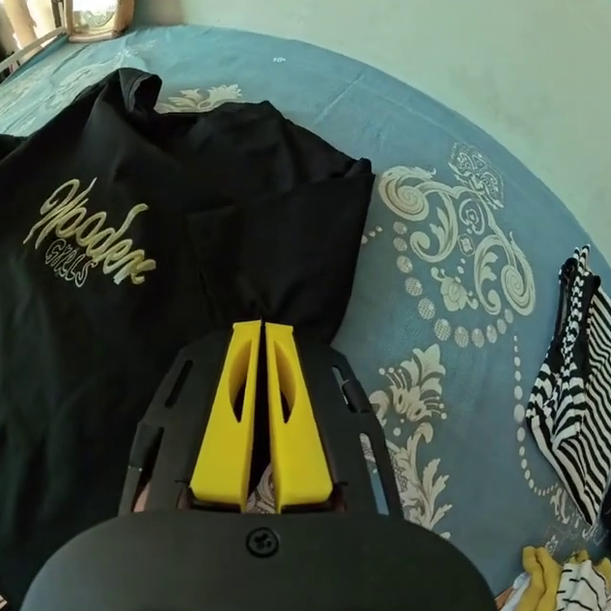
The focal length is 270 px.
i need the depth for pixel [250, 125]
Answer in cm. Estimated at 33.1 centimeters.
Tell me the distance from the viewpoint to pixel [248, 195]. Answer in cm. About 28.7 centimeters.
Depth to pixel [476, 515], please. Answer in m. About 0.207 meters from the camera.
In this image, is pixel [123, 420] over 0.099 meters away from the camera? Yes.
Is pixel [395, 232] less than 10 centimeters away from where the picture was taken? No.
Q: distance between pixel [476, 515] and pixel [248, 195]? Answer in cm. Around 43.5 centimeters.
